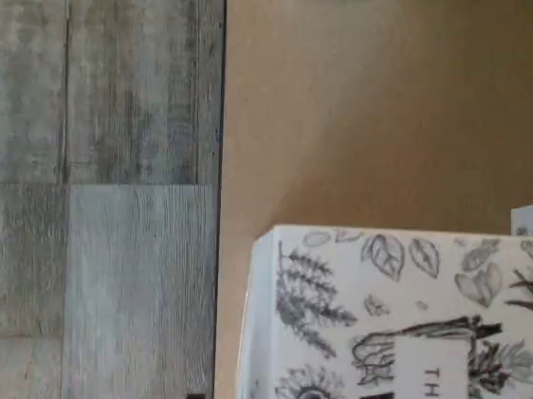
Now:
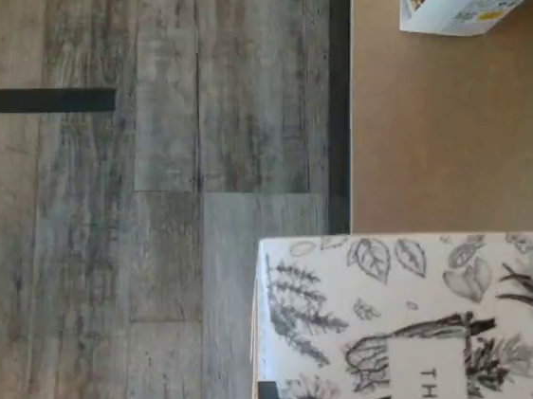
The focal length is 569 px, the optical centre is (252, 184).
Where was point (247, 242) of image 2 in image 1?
[121, 242]
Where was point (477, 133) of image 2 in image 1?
[376, 110]
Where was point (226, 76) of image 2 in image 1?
[101, 46]
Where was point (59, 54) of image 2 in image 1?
out of view
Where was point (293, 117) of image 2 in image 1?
[181, 95]
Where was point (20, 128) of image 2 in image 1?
out of view
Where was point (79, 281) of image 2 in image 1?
out of view
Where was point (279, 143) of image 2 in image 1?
[163, 126]
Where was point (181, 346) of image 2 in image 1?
[37, 366]
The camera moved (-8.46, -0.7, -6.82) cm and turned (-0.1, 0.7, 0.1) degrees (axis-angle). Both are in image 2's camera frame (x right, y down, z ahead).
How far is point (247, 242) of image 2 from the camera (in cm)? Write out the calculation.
In image 1: (121, 242)
Lens distortion: small
Corrected for the turn = (121, 242) rotated by (0.1, -0.7, -0.1) degrees = (114, 241)
Shift in x = 114 - 247 = -133 px
Pixels from centre = 114 - 252 = -138 px
Depth = (focal length * move right - pixels from centre * move ahead) / shift = (569 * (-8.46) - (-138) * (-6.82)) / (-133) = (-4813.74 - 941.16) / (-133) = -5754.9 / (-133) = 43.3 cm
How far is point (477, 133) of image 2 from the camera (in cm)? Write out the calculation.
In image 1: (376, 110)
Lens distortion: small
Corrected for the turn = (376, 110) rotated by (0.1, -0.7, -0.1) degrees = (369, 109)
Shift in x = 369 - 477 = -108 px
Pixels from centre = 369 - 252 = 117 px
Depth = (focal length * move right - pixels from centre * move ahead) / shift = (569 * (-8.46) - 117 * (-6.82)) / (-108) = (-4813.74 - (-797.94)) / (-108) = -4015.8 / (-108) = 37.2 cm
